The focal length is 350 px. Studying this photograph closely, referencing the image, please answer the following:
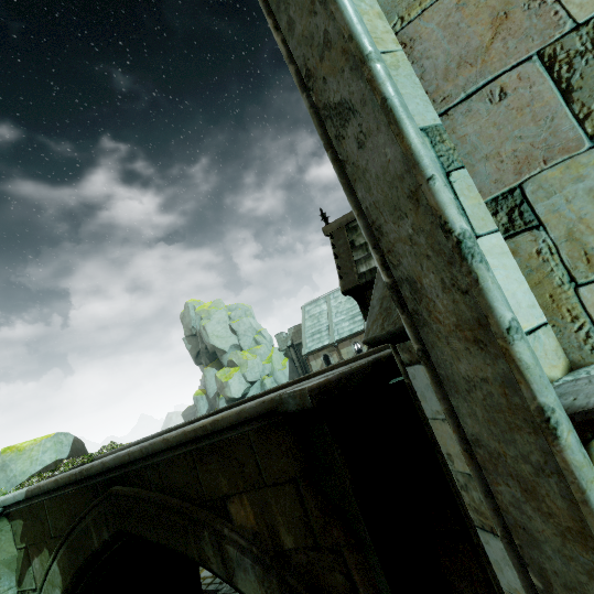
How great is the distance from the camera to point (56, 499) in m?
7.21

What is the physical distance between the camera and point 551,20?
136cm

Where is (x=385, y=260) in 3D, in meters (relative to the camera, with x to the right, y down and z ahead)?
(0.46, -0.19, 1.81)

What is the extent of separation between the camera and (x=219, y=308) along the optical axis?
163 ft

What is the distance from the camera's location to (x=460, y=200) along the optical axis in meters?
1.45

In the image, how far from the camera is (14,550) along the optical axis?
790 cm

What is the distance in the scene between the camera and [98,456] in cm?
1197

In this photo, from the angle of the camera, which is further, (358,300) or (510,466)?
(358,300)

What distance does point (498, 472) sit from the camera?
1.52 metres

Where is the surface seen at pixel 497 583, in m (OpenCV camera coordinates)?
(1.92, 2.73, 3.35)

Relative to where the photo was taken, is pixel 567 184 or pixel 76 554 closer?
pixel 567 184

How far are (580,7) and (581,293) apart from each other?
111 centimetres

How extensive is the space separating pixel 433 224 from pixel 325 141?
0.87 m

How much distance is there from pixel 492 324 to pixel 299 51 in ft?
5.93

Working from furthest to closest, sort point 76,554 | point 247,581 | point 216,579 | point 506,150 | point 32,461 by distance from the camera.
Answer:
point 32,461 > point 216,579 > point 76,554 > point 247,581 > point 506,150

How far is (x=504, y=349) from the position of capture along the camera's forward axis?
125cm

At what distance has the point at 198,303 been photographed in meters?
54.9

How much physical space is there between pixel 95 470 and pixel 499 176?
755 cm

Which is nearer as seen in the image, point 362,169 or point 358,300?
point 362,169

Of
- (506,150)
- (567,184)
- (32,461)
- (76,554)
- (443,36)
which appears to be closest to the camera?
(567,184)

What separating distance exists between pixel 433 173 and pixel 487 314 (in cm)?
58

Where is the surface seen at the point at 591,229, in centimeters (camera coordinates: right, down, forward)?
(112, -26, 131)

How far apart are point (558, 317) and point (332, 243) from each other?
13147mm
